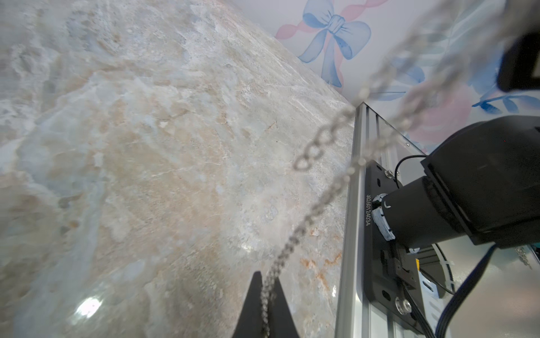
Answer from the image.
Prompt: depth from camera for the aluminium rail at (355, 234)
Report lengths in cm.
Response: 21.1 cm

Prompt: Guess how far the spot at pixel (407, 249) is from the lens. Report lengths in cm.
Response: 21.4 cm

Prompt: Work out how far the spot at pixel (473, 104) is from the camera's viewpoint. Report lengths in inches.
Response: 14.8 in

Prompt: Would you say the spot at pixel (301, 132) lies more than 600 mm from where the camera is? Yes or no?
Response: no

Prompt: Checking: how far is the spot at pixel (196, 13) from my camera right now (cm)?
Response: 28.6 cm

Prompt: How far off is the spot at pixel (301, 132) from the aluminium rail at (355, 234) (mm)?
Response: 137 mm

